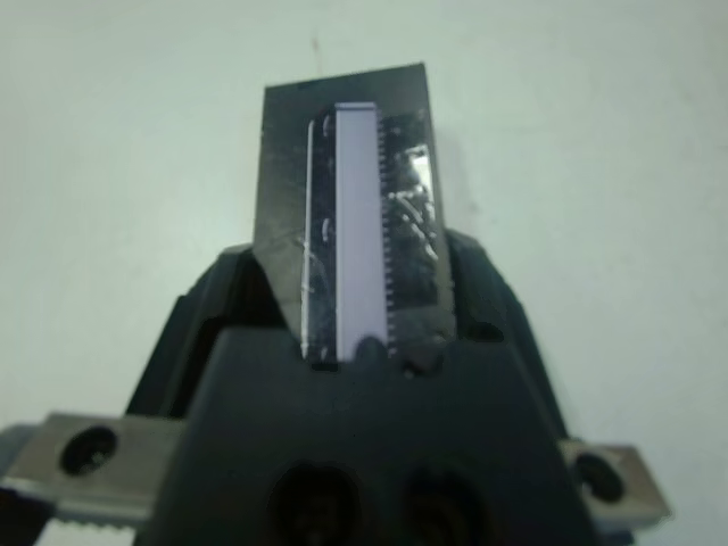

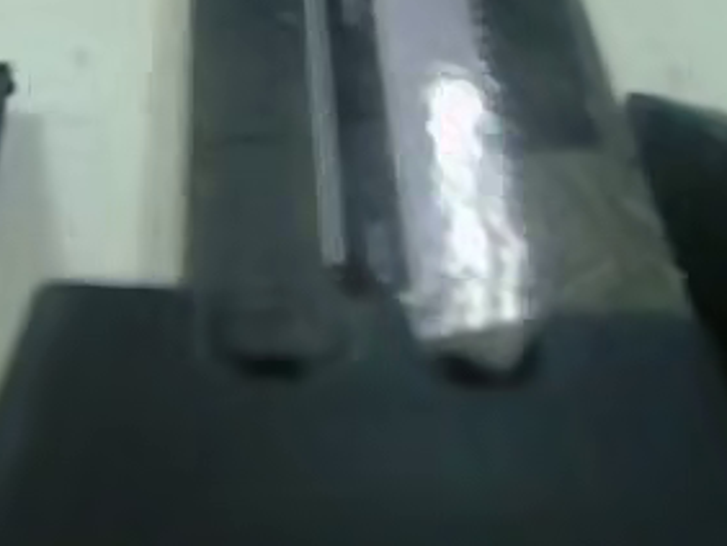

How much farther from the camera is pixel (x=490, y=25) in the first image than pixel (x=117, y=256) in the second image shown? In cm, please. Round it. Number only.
3

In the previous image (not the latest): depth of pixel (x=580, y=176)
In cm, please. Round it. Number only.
11

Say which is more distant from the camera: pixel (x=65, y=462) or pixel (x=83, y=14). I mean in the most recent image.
pixel (x=83, y=14)

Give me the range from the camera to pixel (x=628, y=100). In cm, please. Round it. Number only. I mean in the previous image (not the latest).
12

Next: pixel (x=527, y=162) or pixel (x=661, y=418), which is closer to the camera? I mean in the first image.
pixel (x=661, y=418)

